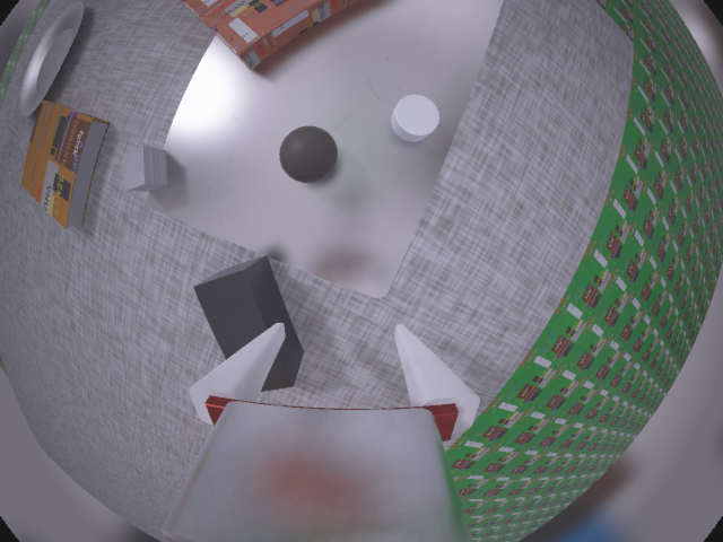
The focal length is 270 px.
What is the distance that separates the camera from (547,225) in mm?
207

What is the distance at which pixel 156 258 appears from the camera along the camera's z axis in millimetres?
202

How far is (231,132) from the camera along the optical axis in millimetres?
180

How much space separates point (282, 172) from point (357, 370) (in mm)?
180

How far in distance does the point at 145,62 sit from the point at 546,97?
1.299 ft

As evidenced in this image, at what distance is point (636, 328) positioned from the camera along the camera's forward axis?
3.958 ft

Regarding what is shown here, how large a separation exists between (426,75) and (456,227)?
0.422ft

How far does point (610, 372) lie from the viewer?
4.199 ft

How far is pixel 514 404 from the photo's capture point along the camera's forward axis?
4.117 feet

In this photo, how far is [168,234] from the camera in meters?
0.198

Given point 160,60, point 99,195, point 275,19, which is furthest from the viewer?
point 99,195

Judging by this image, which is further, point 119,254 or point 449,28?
point 119,254

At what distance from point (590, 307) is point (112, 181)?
5.979 ft

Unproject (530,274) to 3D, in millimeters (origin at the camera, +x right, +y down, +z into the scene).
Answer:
(156, 4, 218)

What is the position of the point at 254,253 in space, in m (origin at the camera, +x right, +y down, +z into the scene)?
(-0.085, -0.014, 0.205)

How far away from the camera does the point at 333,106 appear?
0.588ft

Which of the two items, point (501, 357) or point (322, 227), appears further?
point (501, 357)
